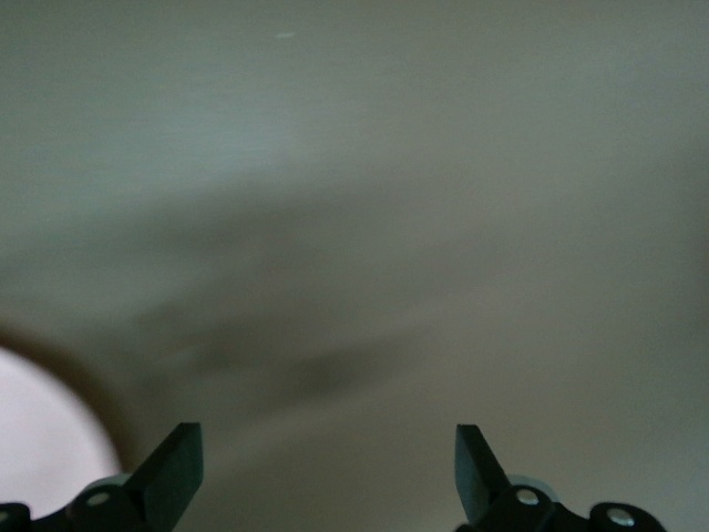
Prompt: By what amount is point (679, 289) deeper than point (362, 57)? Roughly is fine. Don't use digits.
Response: one hundred one millimetres

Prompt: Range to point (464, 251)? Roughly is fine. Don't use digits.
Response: two hundred eighty-four millimetres

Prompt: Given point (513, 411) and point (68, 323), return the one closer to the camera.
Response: point (68, 323)

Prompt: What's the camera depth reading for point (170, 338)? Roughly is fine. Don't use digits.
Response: two hundred forty-two millimetres

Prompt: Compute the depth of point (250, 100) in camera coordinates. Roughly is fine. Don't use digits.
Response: two hundred thirty-two millimetres

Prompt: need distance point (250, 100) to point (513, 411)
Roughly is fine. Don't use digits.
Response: two hundred seventy-eight millimetres

